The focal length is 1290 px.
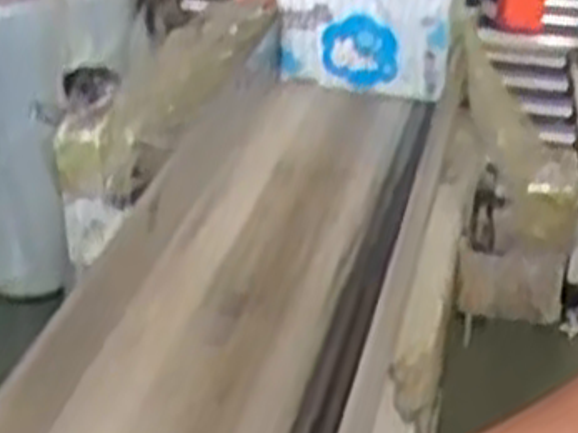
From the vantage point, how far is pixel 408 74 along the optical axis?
959 mm

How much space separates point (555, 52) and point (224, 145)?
86.7 centimetres

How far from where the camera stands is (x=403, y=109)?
986mm

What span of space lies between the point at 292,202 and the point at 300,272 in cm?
8.1

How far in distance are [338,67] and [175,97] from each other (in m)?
0.15

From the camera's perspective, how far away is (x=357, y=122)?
983mm

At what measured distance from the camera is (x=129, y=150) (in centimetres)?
86.8

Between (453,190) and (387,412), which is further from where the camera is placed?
(453,190)

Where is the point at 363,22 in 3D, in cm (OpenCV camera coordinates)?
(5.5, -14.3, 95.4)

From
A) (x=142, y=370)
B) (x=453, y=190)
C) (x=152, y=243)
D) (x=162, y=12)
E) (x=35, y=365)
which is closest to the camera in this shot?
(x=35, y=365)

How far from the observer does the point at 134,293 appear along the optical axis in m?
0.78

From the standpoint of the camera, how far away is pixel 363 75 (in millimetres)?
979

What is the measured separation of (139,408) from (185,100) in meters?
0.28

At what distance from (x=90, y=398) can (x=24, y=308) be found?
5.499 ft

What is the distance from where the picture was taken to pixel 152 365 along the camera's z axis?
70.5 centimetres

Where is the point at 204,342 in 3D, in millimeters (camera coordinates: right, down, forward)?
(-48, 71, 733)

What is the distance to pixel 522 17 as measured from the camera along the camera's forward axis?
168.0 cm

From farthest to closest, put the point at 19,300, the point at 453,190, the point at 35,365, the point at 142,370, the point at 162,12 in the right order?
the point at 19,300
the point at 162,12
the point at 453,190
the point at 142,370
the point at 35,365

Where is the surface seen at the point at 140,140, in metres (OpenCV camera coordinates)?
(-0.098, -0.050, 0.864)

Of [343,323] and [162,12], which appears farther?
[162,12]

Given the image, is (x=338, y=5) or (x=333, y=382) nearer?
(x=333, y=382)

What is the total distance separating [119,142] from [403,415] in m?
0.29

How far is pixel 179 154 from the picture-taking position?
0.83 meters
